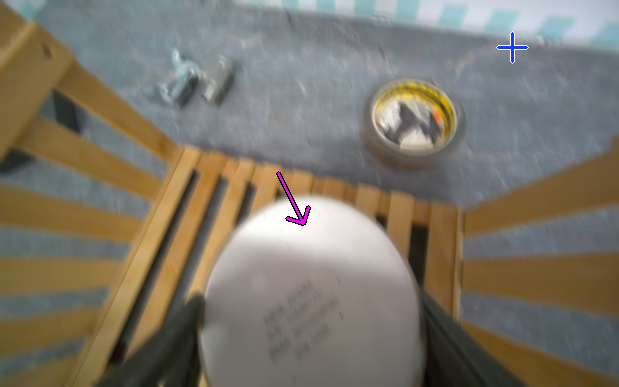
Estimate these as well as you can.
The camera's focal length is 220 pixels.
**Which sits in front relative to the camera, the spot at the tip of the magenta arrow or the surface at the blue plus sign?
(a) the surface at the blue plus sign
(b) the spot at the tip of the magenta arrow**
b

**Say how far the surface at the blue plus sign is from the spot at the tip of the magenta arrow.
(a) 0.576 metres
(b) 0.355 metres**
b

